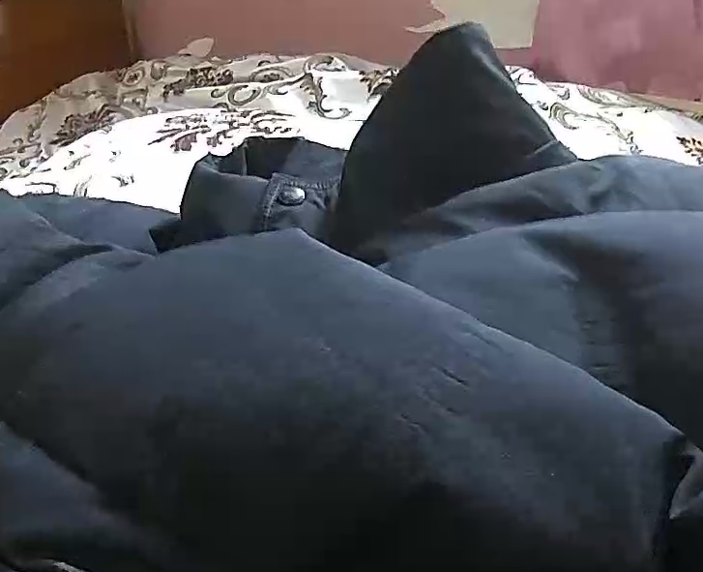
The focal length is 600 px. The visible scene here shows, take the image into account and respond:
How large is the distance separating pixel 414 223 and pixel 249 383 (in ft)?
0.48

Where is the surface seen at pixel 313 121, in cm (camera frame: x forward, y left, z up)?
(80.8, 5.7, 23.0)

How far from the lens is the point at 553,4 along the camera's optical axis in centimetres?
92.1

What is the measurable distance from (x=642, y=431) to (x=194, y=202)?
0.997ft

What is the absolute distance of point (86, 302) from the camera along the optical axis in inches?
6.32

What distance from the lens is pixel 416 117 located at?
10.67 inches

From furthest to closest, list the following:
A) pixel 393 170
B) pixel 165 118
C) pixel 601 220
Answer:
pixel 165 118
pixel 393 170
pixel 601 220

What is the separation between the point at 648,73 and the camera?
2.802 ft

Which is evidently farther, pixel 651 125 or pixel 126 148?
pixel 651 125

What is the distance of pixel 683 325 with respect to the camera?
12.6cm

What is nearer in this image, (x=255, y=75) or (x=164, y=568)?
(x=164, y=568)

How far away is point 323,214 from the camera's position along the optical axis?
1.038 feet

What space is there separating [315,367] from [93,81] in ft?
4.59

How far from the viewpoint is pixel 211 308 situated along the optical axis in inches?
5.41

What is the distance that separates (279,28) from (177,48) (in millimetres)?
343

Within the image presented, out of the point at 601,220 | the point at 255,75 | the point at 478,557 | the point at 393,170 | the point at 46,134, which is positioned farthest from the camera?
the point at 46,134

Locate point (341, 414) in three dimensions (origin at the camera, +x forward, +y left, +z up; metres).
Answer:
(0.104, 0.002, -0.023)

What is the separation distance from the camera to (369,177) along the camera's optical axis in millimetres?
284

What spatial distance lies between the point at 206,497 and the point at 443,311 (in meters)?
0.06

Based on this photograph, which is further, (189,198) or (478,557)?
(189,198)

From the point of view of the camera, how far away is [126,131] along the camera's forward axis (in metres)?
0.57

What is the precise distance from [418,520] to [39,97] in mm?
1465

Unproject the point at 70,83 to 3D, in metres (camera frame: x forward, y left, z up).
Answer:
(1.238, 0.663, 0.507)
